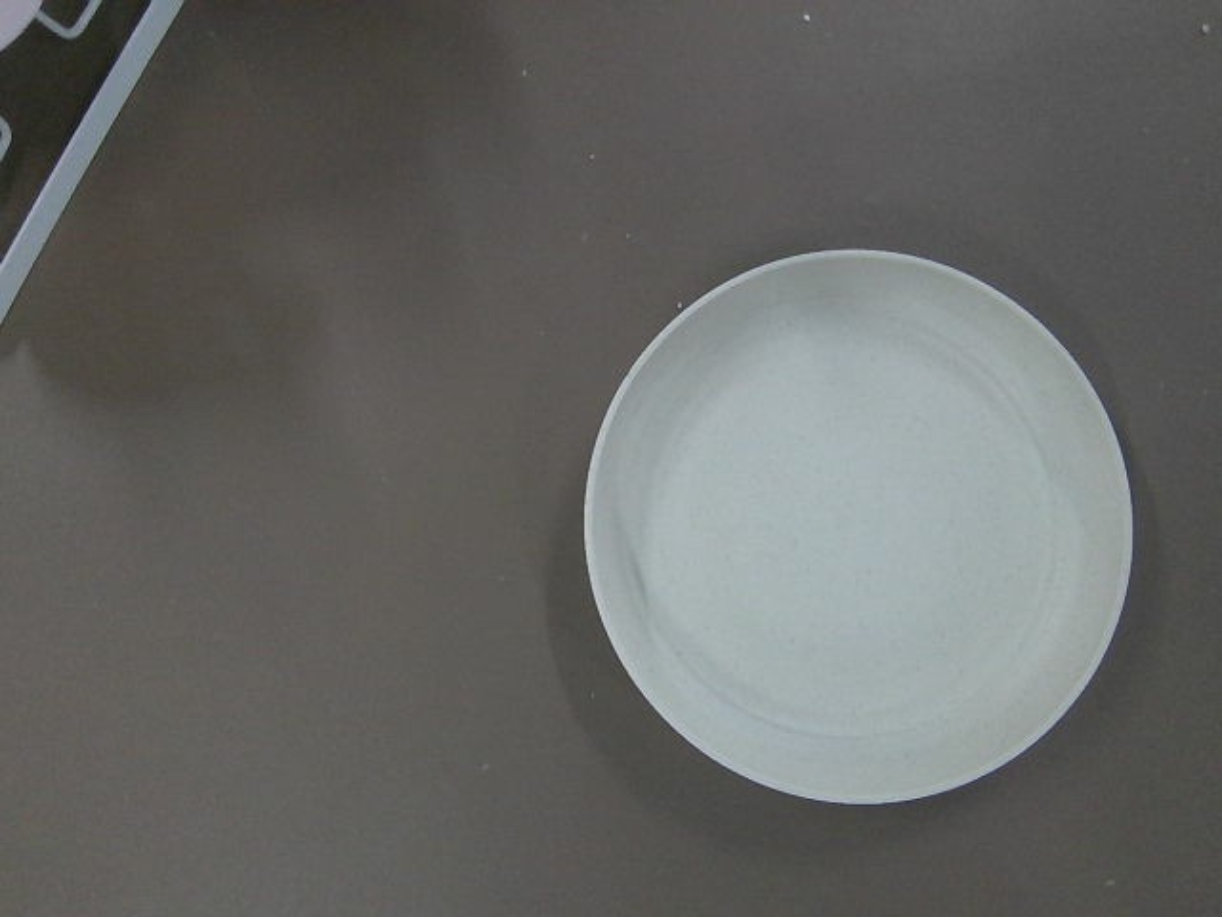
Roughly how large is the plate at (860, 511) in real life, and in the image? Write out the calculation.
Actual size ≈ 20.5 cm
Edges: (858, 251), (858, 801)
Size in pixels = 801 - 251 = 550 px
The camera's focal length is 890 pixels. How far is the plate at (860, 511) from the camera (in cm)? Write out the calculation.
Depth = focal length × actual size / size in pixels = 890 × 20.5 / 550 = 33.2 cm
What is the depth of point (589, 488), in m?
0.33
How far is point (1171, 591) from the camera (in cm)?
34.5
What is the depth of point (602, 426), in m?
0.33
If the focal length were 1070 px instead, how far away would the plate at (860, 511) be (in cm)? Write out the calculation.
Depth = focal length × actual size / size in pixels = 1070 × 20.5 / 550 = 39.9 cm
